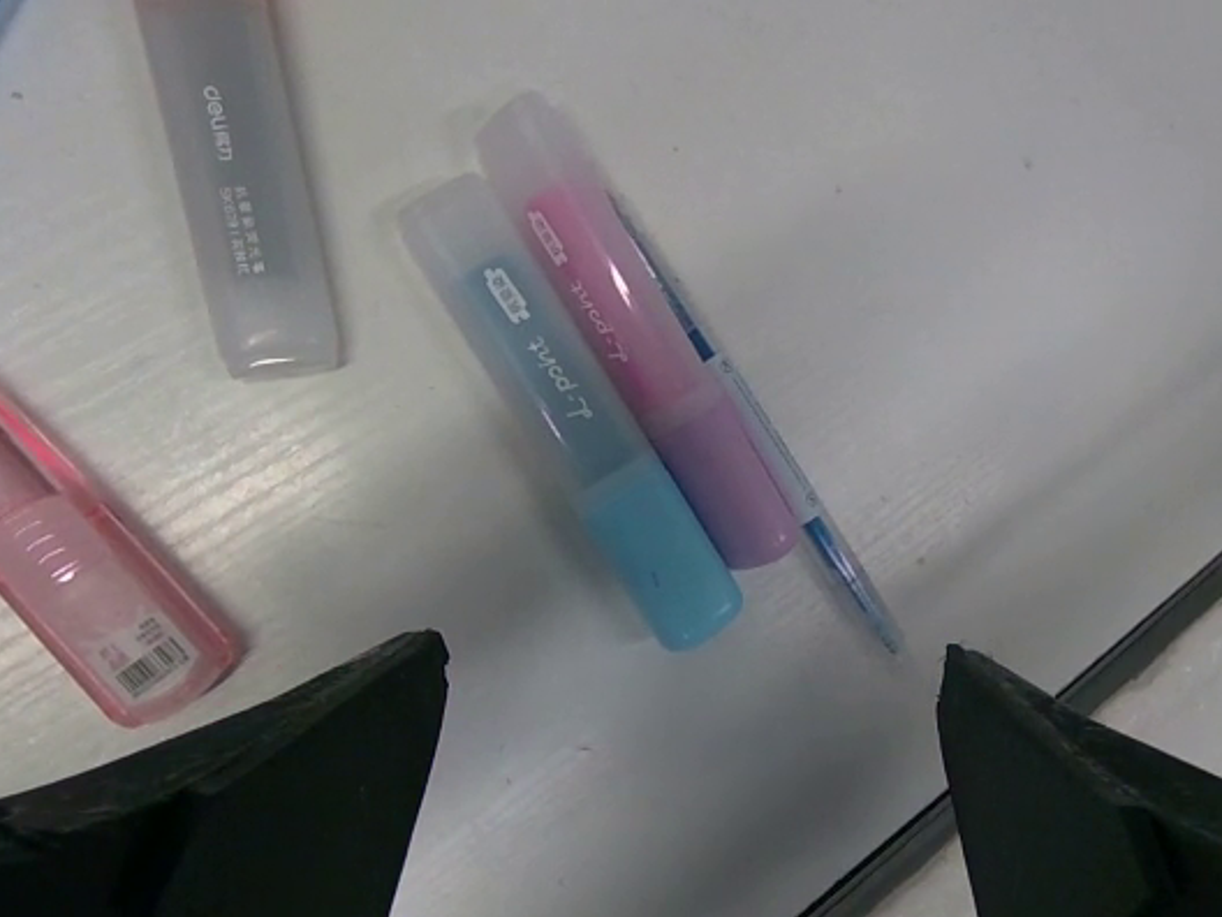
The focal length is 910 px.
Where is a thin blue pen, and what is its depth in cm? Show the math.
Position in the image: (843, 566)
Edges: (611, 198), (898, 655)
Size in pixels = √((898 - 611)² + (655 - 198)²) = 540 px
Actual size ≈ 13.9 cm
Depth = focal length × actual size / size in pixels = 910 × 13.9 / 540 = 23.4 cm
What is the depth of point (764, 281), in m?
0.232
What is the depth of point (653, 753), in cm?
23.2
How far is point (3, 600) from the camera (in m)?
0.184
